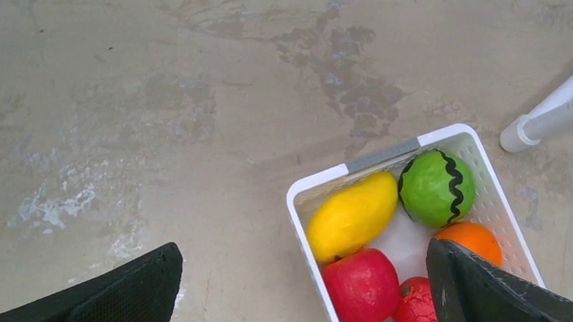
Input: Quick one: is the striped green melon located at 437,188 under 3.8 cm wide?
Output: No.
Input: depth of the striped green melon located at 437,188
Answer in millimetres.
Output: About 403 mm.
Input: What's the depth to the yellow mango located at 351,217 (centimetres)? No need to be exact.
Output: About 40 cm.
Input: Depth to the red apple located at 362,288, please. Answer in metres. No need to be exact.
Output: About 0.37 m.
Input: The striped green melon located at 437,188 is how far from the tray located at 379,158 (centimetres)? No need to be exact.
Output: About 7 cm.
